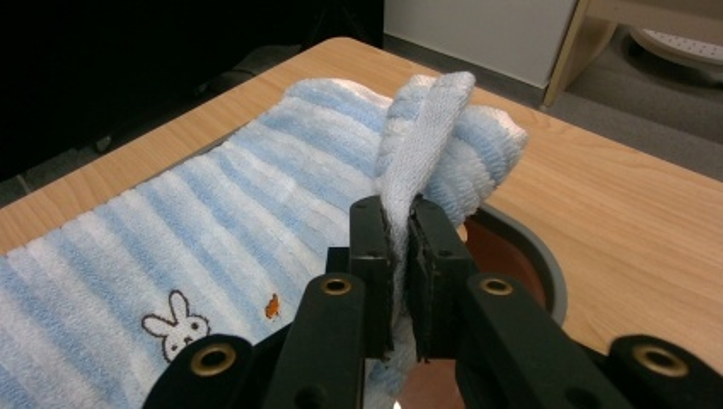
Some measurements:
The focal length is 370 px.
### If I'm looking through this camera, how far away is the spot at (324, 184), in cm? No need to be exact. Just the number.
16

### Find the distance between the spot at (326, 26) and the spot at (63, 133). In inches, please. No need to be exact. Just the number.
37

